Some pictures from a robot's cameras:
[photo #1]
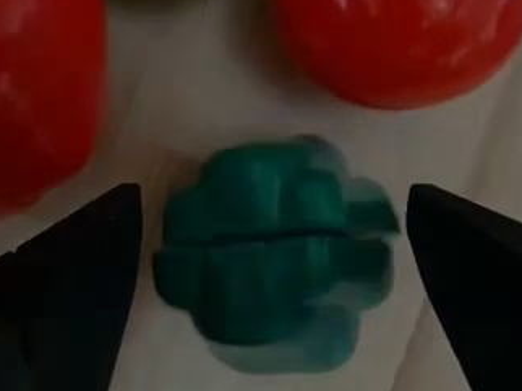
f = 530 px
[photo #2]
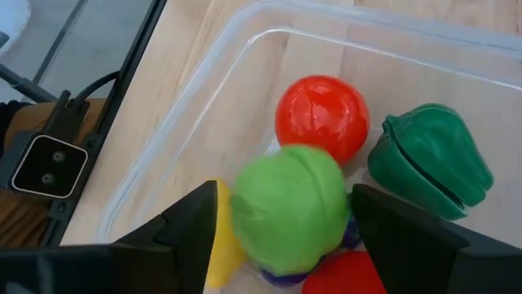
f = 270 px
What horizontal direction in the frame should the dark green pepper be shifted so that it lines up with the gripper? Left
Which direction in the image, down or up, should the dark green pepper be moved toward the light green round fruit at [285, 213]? Down
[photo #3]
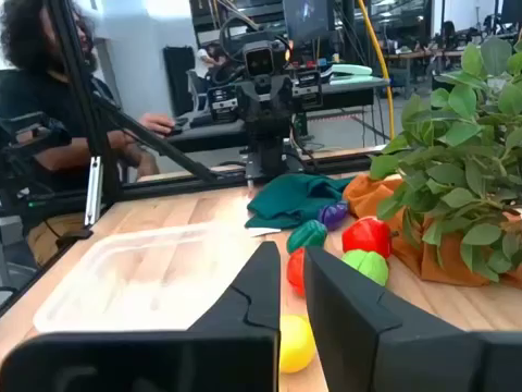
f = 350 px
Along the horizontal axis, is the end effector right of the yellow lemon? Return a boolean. False
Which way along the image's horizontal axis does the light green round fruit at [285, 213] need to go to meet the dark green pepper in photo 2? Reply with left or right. Right
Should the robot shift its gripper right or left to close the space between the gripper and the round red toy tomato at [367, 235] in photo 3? Right
